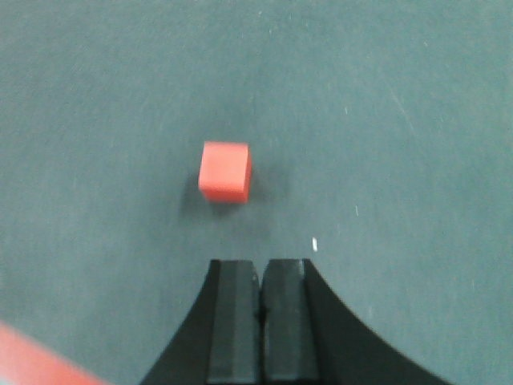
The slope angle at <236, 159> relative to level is 3 deg.
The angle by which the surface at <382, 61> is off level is 0 deg.
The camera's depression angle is 70 deg.
